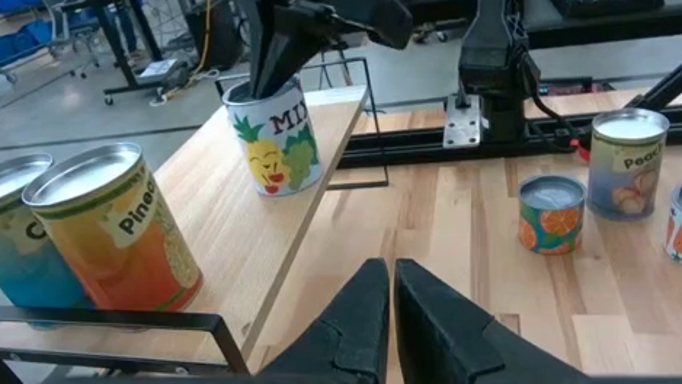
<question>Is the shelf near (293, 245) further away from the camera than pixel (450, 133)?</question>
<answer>No.</answer>
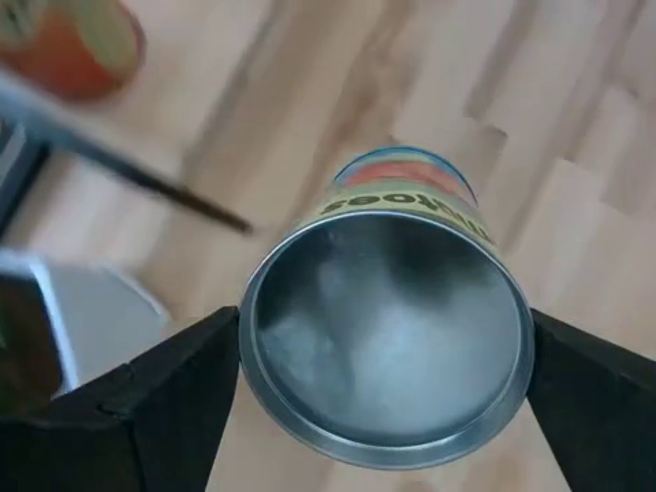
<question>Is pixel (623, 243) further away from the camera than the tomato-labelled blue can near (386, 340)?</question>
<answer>Yes.</answer>
